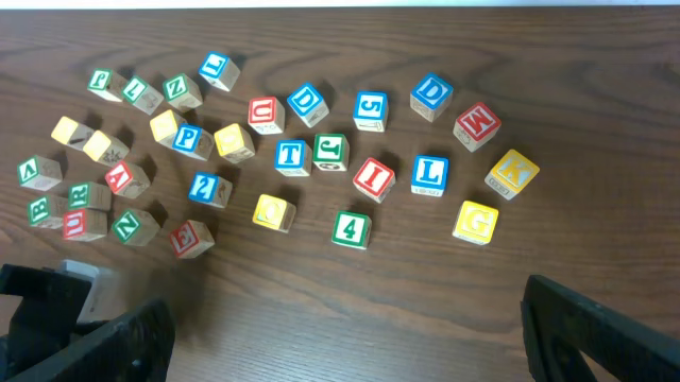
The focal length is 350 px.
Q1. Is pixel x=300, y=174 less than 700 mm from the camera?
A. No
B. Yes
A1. B

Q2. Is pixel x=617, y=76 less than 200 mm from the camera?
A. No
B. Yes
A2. A

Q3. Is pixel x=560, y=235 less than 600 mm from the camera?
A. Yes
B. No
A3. A

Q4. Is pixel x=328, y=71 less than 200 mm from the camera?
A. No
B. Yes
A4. A

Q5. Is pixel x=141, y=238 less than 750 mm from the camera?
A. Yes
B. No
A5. A

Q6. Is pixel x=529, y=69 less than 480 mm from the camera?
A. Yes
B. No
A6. A

